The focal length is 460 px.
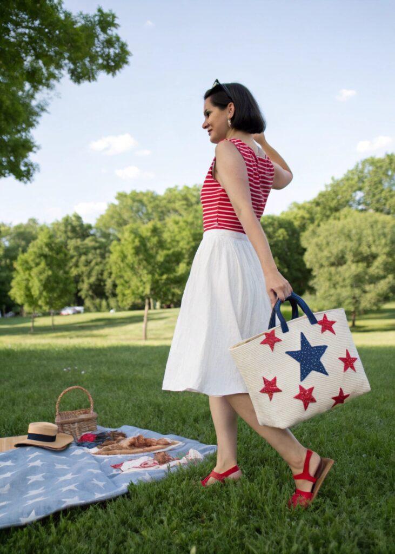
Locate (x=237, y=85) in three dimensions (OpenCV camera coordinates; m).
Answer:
(0.22, -1.08, 2.59)

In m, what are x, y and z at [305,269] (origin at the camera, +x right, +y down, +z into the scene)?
(9.63, -0.65, 40.97)

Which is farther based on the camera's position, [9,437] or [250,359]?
[9,437]

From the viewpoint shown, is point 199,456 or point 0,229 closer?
point 199,456

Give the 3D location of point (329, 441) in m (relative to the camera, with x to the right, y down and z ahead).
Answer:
(1.05, 1.31, 3.65)

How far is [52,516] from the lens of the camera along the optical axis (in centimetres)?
238

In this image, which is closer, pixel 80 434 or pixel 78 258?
pixel 80 434

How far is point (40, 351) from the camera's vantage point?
37.2 ft

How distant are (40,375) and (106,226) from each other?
58.7 meters

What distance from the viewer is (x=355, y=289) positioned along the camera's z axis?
2795cm

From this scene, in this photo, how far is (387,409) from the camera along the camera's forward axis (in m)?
4.80

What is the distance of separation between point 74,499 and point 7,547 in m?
0.52

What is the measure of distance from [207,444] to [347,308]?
2575cm

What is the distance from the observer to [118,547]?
6.88 ft

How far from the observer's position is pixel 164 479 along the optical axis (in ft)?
9.28

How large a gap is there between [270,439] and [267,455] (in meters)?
1.03

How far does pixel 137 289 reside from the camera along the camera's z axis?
883 inches

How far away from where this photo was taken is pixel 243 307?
2.48 metres

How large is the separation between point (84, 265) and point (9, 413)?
44883mm

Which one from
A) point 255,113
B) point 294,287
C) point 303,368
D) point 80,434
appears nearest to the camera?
point 303,368

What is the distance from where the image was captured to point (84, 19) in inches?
330

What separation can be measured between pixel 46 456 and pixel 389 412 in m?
3.32

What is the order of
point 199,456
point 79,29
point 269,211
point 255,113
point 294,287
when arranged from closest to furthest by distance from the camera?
point 255,113 → point 199,456 → point 79,29 → point 294,287 → point 269,211
